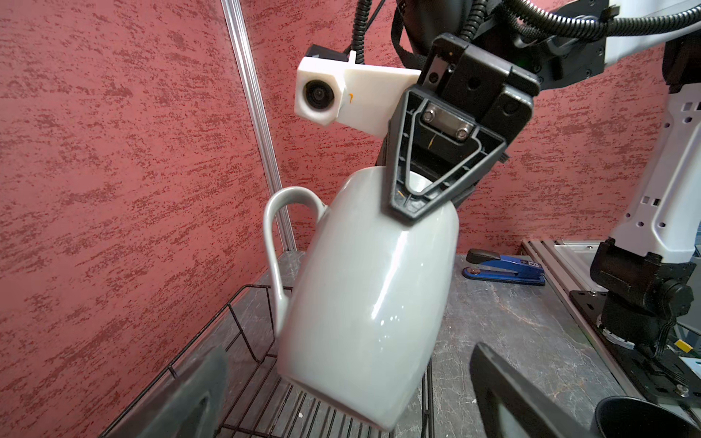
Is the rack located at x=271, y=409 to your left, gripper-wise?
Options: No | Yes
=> Yes
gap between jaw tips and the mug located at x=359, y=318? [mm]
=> 15 millimetres
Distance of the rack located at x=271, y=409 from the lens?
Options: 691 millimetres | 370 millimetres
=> 370 millimetres
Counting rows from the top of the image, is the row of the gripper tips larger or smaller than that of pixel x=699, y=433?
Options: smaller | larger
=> smaller
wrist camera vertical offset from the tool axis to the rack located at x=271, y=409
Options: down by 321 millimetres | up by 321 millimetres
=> down by 321 millimetres
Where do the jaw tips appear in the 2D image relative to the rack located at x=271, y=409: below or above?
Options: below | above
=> above
